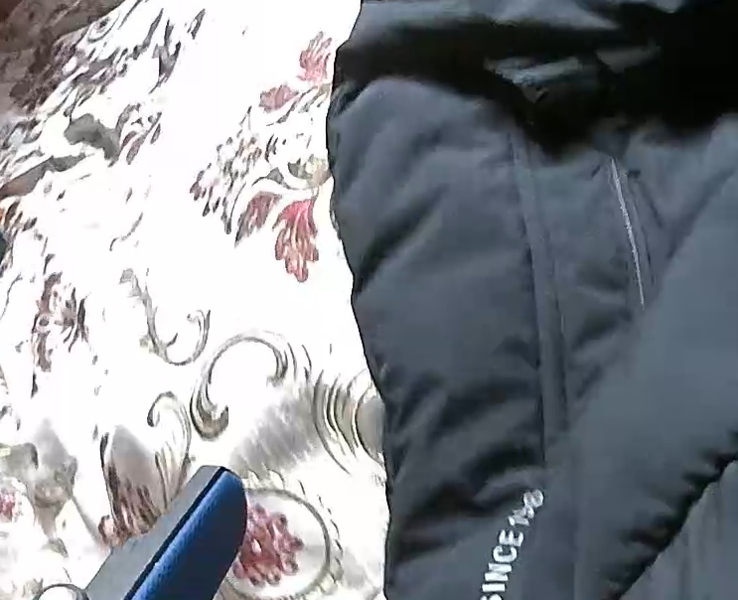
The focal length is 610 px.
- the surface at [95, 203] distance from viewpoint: 62 cm
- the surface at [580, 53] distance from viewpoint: 24 cm
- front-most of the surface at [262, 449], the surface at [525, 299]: The surface at [525, 299]
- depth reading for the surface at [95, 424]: 49 cm
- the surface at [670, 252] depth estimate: 20 cm
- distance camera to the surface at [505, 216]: 22 cm
